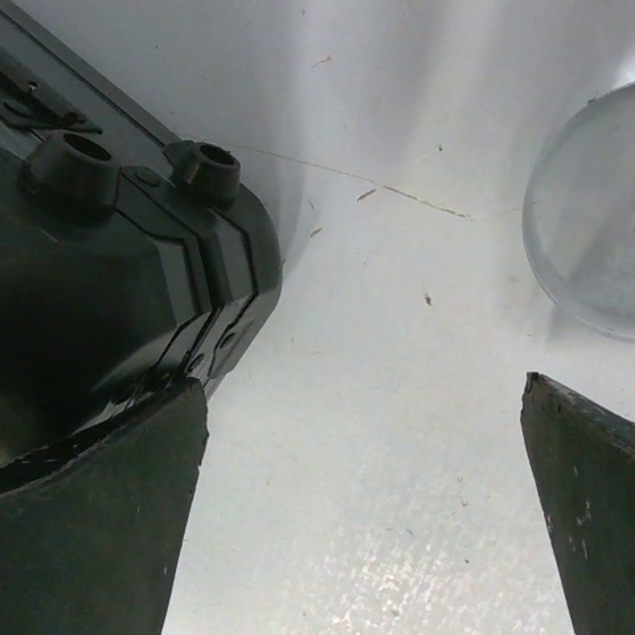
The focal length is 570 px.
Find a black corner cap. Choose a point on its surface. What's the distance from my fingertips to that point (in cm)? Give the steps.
Where the fingertips would meet: pixel (361, 385), depth ~ 14.9 cm
Black corner cap: pixel (204, 166), depth ~ 13.9 cm
Forward = object depth - fingertip depth = 13.9 - 14.9 = -1.0 cm
Right of the fingertips ~ -3.8 cm
Down from the fingertips ~ -5.5 cm
Distance = sqrt(forward**2 + right**2 + down**2) = sqrt((-1.0)**2 + (-3.8)**2 + (-5.5)**2) = 6.8 cm
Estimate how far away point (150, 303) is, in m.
0.11
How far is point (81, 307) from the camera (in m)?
0.10
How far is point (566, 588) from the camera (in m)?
0.12
